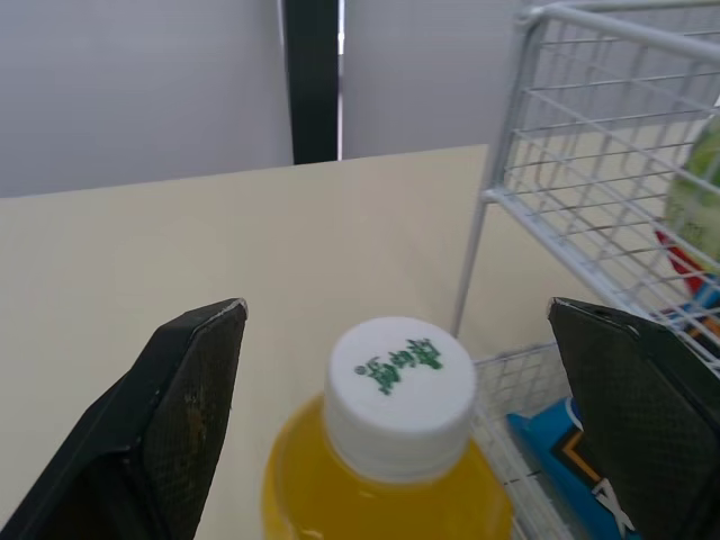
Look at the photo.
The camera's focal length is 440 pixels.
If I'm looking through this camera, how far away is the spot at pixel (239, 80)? 0.571 m
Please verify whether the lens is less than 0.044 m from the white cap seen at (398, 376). No
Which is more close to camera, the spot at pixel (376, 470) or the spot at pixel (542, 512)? The spot at pixel (376, 470)
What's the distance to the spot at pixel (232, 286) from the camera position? 0.338 m
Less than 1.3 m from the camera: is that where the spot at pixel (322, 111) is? Yes
